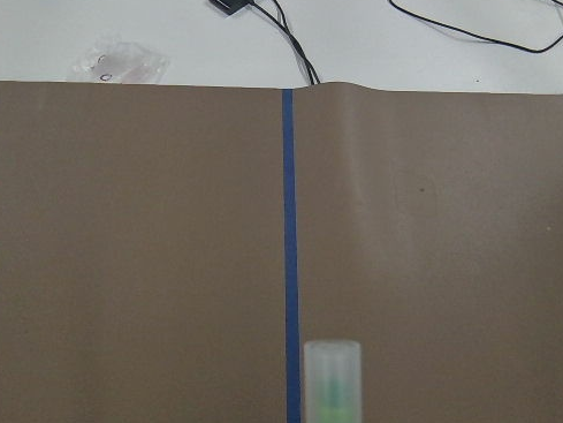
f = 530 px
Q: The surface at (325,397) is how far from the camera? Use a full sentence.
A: Seen from the camera, the surface at (325,397) lies at a depth of 151 millimeters.
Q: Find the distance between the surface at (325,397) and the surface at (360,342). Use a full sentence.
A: The distance from the surface at (325,397) to the surface at (360,342) is 267 millimeters.
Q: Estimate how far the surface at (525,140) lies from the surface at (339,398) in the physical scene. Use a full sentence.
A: The distance of the surface at (339,398) from the surface at (525,140) is about 437 millimeters.
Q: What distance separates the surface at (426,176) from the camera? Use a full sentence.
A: From where the picture was taken, the surface at (426,176) is about 484 millimeters away.
